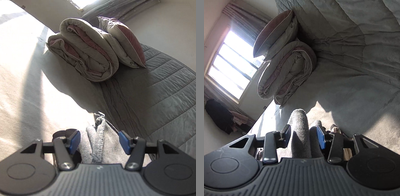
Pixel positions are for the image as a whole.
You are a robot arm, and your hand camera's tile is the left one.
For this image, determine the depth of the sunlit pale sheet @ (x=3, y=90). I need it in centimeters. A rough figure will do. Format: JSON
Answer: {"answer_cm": 19}
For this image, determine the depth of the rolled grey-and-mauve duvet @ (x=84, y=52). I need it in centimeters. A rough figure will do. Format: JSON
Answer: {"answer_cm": 66}
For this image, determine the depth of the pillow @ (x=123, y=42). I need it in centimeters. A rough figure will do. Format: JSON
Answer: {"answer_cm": 66}
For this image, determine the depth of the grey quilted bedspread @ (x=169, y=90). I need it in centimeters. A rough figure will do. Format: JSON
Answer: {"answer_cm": 57}
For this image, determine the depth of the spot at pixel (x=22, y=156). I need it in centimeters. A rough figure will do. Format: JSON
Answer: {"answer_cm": 6}
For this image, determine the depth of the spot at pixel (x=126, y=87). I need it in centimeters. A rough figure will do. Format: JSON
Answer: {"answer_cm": 73}
